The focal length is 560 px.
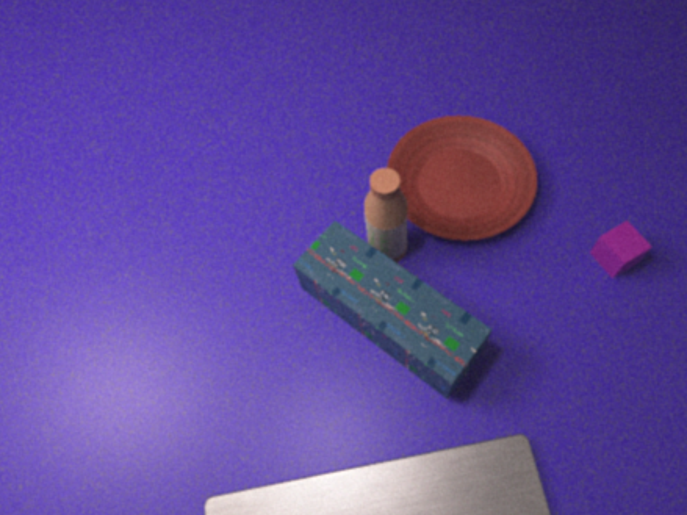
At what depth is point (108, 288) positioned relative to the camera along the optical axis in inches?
27.43

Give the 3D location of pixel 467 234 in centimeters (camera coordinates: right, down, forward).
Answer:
(14.9, -2.9, 66.4)

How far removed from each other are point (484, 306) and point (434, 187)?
171 mm

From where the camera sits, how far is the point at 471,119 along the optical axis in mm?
735

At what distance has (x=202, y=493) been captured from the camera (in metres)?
0.582

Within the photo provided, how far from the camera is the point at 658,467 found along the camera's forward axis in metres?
0.549

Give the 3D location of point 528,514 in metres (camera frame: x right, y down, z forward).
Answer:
(0.178, 0.246, 0.532)

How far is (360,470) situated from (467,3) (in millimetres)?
704

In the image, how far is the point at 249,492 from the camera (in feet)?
1.860

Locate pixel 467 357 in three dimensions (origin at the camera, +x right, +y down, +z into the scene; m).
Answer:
(0.123, 0.099, 0.550)

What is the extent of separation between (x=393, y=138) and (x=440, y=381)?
351 mm

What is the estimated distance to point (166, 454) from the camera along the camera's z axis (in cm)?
60.3

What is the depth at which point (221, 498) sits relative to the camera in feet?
1.861

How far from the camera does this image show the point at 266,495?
56.4cm

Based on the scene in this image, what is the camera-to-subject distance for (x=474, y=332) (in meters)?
0.560

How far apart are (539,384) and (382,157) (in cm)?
34.9

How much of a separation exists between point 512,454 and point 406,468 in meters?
0.108
